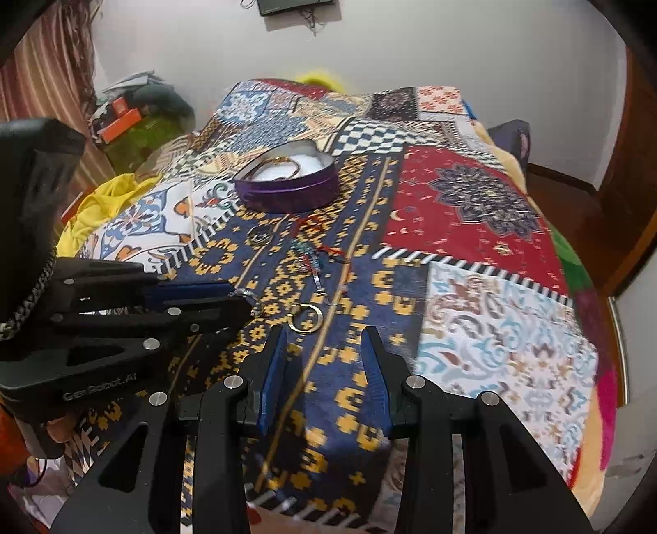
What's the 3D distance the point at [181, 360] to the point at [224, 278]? Approx. 7.0 cm
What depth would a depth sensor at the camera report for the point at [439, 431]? Approx. 5.4 cm
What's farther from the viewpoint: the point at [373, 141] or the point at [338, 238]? The point at [373, 141]
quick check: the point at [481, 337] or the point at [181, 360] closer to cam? The point at [481, 337]
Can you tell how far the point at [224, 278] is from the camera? Approx. 17.9 cm
